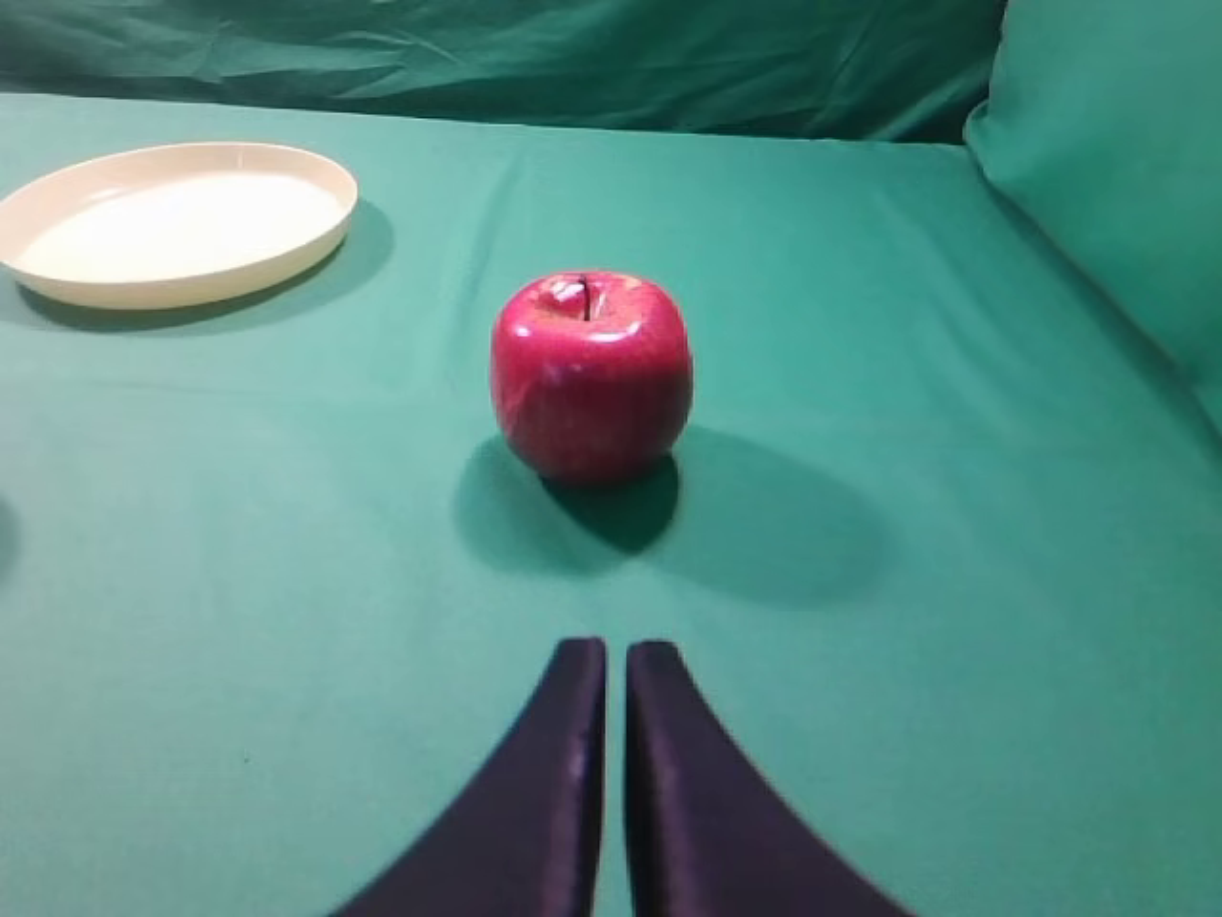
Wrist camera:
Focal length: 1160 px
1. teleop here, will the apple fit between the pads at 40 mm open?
no
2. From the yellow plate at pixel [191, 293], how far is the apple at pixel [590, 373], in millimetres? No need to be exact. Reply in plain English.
roughly 211 mm
